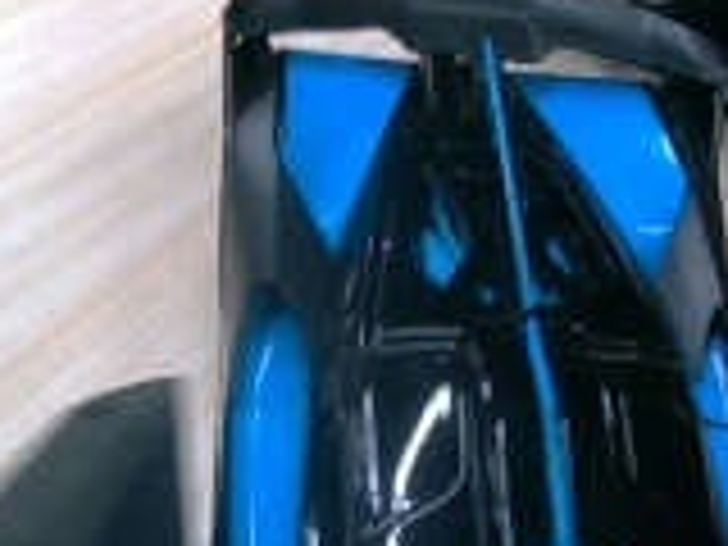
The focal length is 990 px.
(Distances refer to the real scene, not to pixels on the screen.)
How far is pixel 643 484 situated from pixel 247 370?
43 millimetres

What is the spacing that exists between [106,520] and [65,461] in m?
0.011

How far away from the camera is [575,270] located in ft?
0.377

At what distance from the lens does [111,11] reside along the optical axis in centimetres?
17.9

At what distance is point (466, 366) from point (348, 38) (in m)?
0.052

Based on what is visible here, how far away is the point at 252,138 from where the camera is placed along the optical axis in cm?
11.7

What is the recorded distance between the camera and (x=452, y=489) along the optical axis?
97mm

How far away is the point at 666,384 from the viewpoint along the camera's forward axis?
108 mm

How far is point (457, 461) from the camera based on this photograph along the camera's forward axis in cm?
9.9

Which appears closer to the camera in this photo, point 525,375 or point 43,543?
point 43,543

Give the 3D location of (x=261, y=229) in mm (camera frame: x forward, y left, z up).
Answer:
(109, 11, 4)

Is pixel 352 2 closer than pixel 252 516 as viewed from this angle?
No

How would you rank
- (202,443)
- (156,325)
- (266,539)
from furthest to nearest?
(156,325), (202,443), (266,539)

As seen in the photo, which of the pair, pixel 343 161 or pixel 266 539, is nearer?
pixel 266 539

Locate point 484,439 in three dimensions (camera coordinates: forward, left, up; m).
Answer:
(0.100, -0.012, -0.017)

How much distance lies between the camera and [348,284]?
0.368 ft

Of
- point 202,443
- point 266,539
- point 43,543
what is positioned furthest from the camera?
point 202,443

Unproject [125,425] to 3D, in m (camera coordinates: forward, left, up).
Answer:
(0.084, 0.020, -0.013)

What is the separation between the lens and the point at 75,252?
0.146 m

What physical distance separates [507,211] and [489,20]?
3.4 cm

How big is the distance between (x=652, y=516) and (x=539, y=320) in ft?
0.080

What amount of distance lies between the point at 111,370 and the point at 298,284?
0.037 metres

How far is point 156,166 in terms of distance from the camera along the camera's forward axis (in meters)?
0.159
